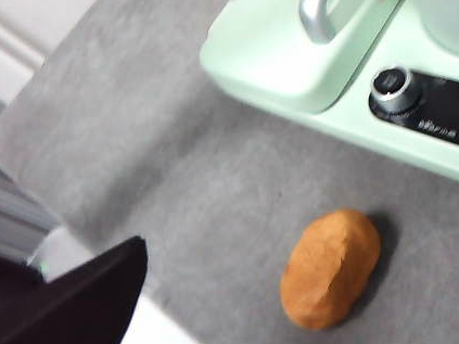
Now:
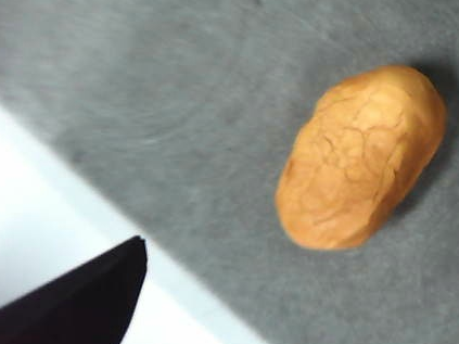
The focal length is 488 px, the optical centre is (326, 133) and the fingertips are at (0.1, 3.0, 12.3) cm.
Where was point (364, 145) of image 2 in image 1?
[325, 248]
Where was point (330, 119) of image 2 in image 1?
[308, 238]
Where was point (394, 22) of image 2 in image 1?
[354, 195]
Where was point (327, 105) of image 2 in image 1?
[307, 232]
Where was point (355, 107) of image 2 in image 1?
[320, 229]
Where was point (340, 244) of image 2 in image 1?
[313, 310]
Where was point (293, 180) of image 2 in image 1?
[288, 275]
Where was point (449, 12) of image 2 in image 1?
[383, 186]
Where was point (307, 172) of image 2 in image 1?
[296, 269]
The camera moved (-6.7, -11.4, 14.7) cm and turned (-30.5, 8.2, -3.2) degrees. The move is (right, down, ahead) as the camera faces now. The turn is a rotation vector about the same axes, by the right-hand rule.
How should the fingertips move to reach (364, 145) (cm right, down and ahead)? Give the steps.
Match in image 1: (325, 248)
Lens distortion: small
Without the rotation = (325, 248) rotated by (30.5, -8.2, 3.2) degrees = (253, -21)
Parallax in y = -21 - 145 = -166 px
Pixels from centre = -21 - 133 = -154 px
Depth = (focal length * move down - pixels from centre * move ahead) / parallax = (488 * (-11.4) - (-154) * 14.7) / (-166) = (-5563.2 - (-2263.8)) / (-166) = -3299.4 / (-166) = 19.9 cm
Right of the camera = (x - centre x) * depth / focal length = (364 - 326) * 19.9 / 488 = 1.5 cm
Down from the camera = (y - centre y) * depth / focal length = (145 - 133) * 19.9 / 488 = 0.5 cm
Offset = (right, down, depth) - fingertips = (1.5, 0.5, 19.9) - (0.1, 3.0, 12.3) = (1.4, -2.5, 7.6) cm
Between the fingers? no
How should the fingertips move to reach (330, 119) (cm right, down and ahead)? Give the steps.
Match in image 1: (308, 238)
Lens distortion: small
Without the rotation = (308, 238) rotated by (30.5, -8.2, 3.2) degrees = (235, -33)
Parallax in y = -33 - 119 = -152 px
Pixels from centre = -33 - 133 = -166 px
Depth = (focal length * move down - pixels from centre * move ahead) / parallax = (488 * (-11.4) - (-166) * 14.7) / (-152) = (-5563.2 - (-2440.2)) / (-152) = -3123 / (-152) = 20.5 cm
Right of the camera = (x - centre x) * depth / focal length = (330 - 326) * 20.5 / 488 = 0.2 cm
Down from the camera = (y - centre y) * depth / focal length = (119 - 133) * 20.5 / 488 = -0.6 cm
Offset = (right, down, depth) - fingertips = (0.2, -0.6, 20.5) - (0.1, 3.0, 12.3) = (0.1, -3.6, 8.2) cm
Between the fingers? no
